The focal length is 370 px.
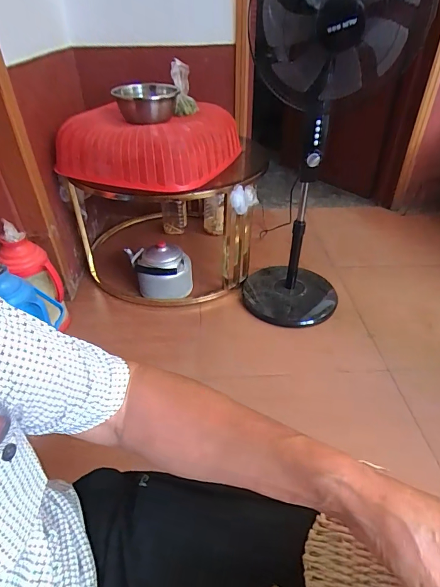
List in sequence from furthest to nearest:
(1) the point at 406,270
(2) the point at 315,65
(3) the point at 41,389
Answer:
(1) the point at 406,270, (2) the point at 315,65, (3) the point at 41,389

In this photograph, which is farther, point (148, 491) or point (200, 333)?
point (200, 333)

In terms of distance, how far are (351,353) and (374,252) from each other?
2.251 ft

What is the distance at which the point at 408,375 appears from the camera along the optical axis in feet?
3.836

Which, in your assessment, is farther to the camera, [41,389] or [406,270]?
[406,270]

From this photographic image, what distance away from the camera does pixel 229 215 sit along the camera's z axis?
126.0 centimetres

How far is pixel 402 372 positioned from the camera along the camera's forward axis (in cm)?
117.5

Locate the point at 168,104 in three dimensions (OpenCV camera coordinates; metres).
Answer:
(-0.155, -0.571, 1.105)

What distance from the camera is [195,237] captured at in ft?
5.710

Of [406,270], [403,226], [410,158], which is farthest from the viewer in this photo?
[410,158]

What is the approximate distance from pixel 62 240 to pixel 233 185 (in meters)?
0.624

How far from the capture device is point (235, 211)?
120.7 centimetres

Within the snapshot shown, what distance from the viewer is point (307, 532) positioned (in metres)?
0.373

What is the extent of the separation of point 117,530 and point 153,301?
990mm

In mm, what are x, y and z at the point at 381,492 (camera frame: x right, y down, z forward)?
(117, 144, 265)

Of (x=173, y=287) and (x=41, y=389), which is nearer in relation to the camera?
(x=41, y=389)

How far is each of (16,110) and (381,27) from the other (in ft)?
2.950

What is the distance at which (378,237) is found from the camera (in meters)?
1.770

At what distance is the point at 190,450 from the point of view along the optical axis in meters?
0.330

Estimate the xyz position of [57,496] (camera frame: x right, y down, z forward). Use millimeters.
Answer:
(-185, 231, 416)

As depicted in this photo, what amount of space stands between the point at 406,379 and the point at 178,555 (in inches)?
39.60

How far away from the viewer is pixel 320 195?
2.155 m

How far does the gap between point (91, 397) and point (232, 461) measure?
5.45 inches
